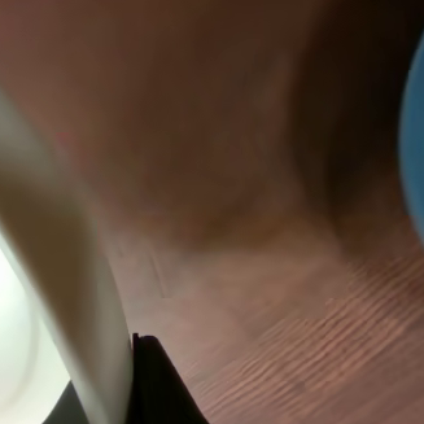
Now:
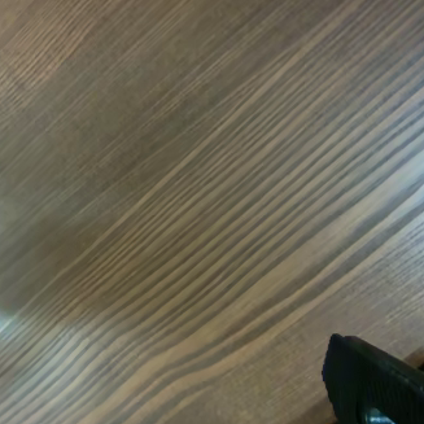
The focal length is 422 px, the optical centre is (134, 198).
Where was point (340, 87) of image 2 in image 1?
out of view
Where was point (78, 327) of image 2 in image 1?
out of view
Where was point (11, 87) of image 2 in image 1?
[284, 384]
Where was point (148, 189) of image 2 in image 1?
out of view
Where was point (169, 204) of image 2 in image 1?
out of view
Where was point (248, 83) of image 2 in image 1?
out of view
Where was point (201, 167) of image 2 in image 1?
out of view
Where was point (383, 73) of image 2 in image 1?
out of view
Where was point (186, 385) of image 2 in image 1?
out of view
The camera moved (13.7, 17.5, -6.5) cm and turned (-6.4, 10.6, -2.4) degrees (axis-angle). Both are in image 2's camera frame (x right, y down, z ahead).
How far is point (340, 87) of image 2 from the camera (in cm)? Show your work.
Match in image 1: out of view, so can't triangulate
Depth by eye ≈ 29.4 cm
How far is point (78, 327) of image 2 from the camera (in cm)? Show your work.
Match in image 1: out of view, so can't triangulate
Depth by eye ≈ 35.1 cm
